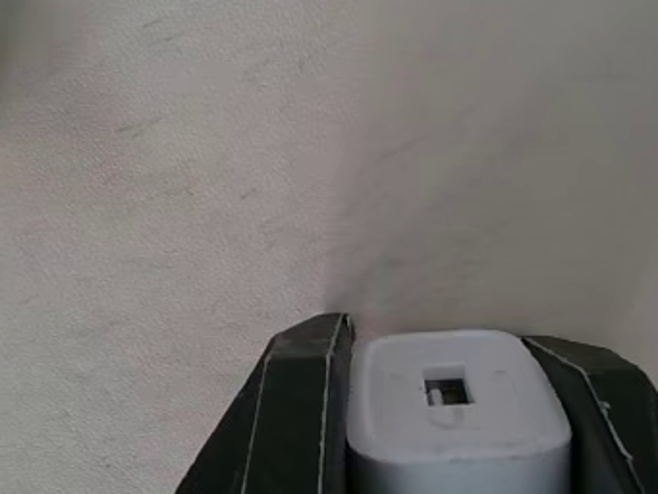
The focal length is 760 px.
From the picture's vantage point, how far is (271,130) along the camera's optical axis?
0.316ft

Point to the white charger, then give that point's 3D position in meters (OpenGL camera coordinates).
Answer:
(464, 464), at (0.013, -0.021, -0.071)

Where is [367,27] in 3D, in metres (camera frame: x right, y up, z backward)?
(0.005, 0.026, -0.093)

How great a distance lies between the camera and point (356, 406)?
81mm

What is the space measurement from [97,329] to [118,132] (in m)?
0.026

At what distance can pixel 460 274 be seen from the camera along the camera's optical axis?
10.1 centimetres

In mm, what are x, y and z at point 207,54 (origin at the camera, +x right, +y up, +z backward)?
(-14, 23, -94)

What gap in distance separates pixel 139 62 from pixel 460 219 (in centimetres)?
4.4

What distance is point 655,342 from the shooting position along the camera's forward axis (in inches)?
3.99

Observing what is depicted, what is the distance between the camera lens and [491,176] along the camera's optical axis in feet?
0.318

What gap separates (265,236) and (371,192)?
0.049 feet

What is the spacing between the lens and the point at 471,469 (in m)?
0.071

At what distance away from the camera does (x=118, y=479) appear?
109 mm

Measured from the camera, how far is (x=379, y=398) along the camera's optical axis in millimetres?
82

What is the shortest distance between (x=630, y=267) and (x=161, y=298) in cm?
6.2
